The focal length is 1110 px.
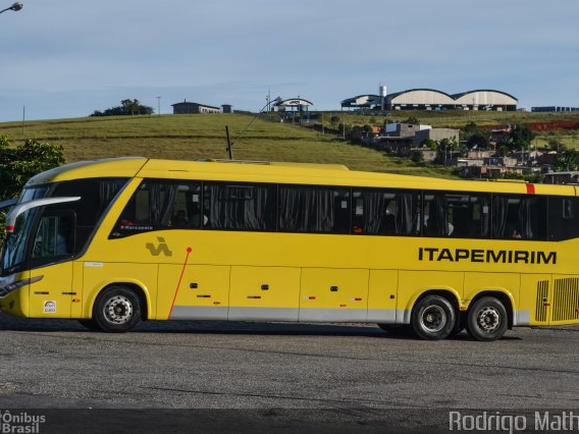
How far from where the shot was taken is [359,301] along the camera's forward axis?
22.5m

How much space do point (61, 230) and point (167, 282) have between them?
2257mm

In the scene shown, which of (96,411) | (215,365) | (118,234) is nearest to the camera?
(96,411)

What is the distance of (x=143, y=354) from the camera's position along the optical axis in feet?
58.7

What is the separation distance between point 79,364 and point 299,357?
386cm

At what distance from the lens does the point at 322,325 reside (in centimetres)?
2717

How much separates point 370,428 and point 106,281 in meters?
10.6

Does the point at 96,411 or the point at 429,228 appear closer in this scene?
the point at 96,411

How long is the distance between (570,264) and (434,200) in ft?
10.8

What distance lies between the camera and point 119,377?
49.0ft

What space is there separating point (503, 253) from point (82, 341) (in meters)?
8.97

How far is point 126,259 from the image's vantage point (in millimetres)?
21414

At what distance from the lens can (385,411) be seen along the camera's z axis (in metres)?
12.8

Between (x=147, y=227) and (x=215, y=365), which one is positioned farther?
(x=147, y=227)

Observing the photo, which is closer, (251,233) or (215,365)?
(215,365)

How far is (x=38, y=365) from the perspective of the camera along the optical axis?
15996mm

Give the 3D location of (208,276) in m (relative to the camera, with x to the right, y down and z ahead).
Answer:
(-1.59, 1.17, 21.84)

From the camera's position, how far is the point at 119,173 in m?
21.5

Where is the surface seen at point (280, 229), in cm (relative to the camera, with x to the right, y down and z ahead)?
(-17, 25, 2220)

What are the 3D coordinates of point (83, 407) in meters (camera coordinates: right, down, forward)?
(-2.30, 2.12, 12.41)

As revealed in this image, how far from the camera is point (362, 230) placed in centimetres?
2254

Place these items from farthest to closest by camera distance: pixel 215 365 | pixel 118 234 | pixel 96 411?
pixel 118 234
pixel 215 365
pixel 96 411

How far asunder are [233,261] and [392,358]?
177 inches
